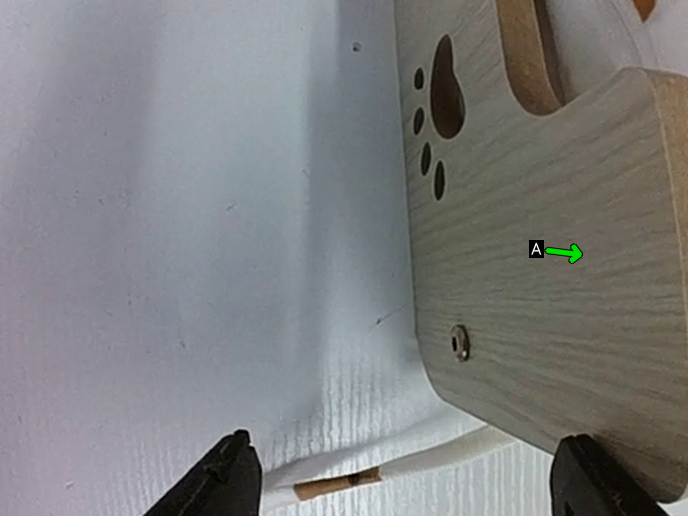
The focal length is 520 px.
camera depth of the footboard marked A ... 95 mm
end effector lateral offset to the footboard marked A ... right: 32 mm
